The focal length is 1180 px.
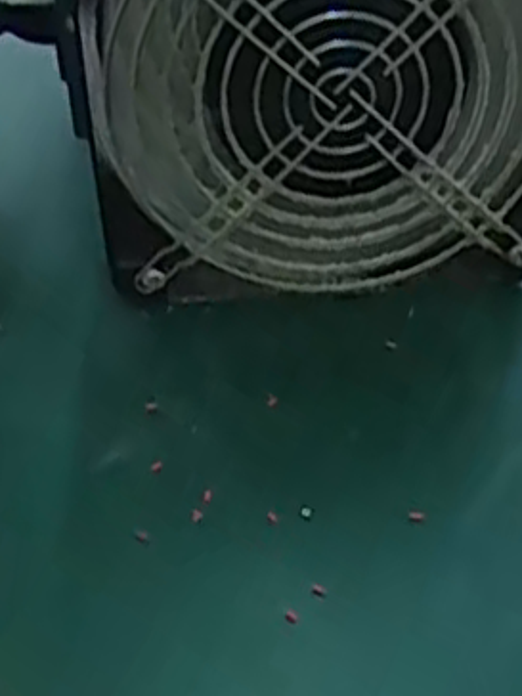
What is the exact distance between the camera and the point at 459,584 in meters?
0.306

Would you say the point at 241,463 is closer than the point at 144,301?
Yes

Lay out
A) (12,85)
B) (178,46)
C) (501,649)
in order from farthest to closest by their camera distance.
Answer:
(12,85) > (178,46) > (501,649)

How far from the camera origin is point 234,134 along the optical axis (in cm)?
35.1

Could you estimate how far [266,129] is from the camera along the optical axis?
0.351 m

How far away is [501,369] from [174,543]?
0.120 meters

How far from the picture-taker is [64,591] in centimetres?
30.5

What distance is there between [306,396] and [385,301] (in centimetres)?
5.3

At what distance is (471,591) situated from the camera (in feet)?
1.002

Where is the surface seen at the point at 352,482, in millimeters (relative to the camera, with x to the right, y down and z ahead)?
(26, 38, 330)

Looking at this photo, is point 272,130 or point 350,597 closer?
point 350,597

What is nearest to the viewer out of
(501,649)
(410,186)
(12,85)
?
(501,649)

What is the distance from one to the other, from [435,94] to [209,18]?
70 mm

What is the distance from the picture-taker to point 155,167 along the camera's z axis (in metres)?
0.356

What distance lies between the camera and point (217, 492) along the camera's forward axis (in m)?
0.329

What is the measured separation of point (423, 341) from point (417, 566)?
0.297 ft

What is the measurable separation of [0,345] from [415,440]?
13.4 centimetres

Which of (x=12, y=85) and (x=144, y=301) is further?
(x=12, y=85)

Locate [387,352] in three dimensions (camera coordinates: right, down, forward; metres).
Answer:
(0.040, 0.002, 0.373)

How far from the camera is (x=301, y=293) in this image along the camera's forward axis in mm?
389

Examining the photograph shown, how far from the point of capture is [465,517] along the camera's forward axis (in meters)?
0.321

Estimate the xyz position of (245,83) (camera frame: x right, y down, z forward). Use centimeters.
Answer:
(-0.4, -7.4, 34.1)

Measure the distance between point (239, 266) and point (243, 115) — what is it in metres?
0.054
